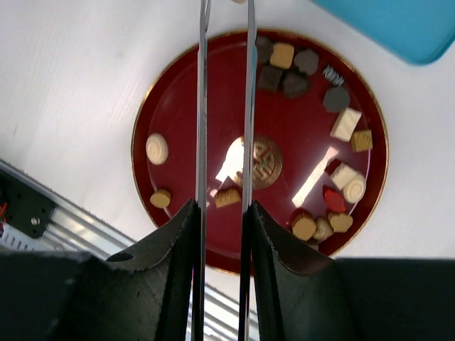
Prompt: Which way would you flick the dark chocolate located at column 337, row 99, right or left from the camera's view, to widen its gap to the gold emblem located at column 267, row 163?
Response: right

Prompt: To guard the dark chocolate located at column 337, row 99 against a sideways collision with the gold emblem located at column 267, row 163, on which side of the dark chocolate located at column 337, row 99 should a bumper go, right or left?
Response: left

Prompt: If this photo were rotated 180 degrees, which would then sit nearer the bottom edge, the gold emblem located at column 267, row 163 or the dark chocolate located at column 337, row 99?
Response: the dark chocolate

